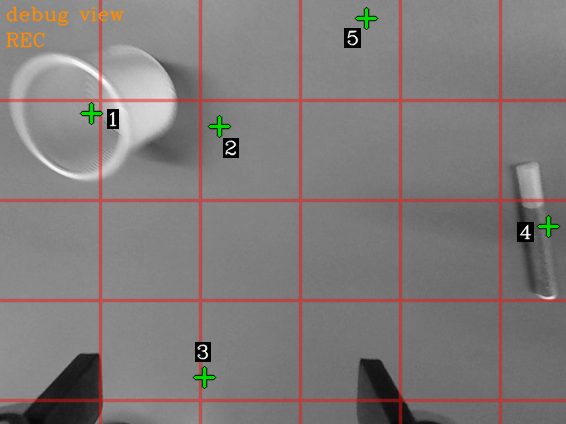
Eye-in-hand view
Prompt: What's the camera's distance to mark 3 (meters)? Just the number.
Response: 0.526

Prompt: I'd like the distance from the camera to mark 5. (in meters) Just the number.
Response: 0.335

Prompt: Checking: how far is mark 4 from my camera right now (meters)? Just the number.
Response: 0.385

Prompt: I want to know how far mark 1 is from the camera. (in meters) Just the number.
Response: 0.388

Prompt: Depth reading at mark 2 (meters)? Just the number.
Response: 0.388

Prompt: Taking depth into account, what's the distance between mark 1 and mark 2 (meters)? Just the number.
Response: 0.119

